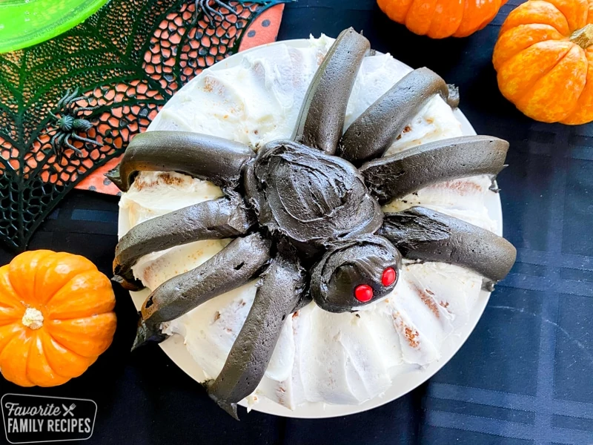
Along its longest axis, how long is the chocolate spider cake topper, in cm? Leave out the unit.
Answer:
27.1
Out of the white ceramic plate near (402, 380) and the spider leg near (259, 332), which one is the farther away?
Answer:
white ceramic plate
Say how far the white frosted cake near (312, 329) is from the spider head near (355, 273). (Unit: cm) Leave out the unit.
Answer:
8.7
width of the spider head near (355, 273), in cm? Leave out the unit.
Answer:
6.0
Not the length, the width: how wide is the white frosted cake, in cm? Leave out the unit.
Answer:
25.3
